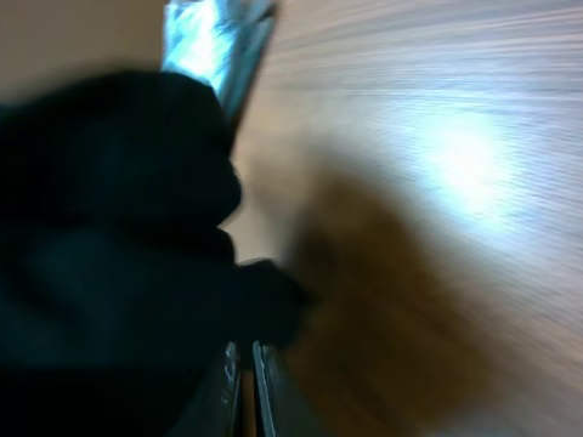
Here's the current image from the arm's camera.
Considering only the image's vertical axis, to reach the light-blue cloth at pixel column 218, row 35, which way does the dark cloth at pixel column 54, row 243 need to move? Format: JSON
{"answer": "up"}
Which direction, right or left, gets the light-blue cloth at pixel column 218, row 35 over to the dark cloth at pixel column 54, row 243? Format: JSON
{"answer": "left"}
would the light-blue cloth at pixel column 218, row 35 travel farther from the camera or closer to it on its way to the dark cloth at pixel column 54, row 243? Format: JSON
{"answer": "closer"}
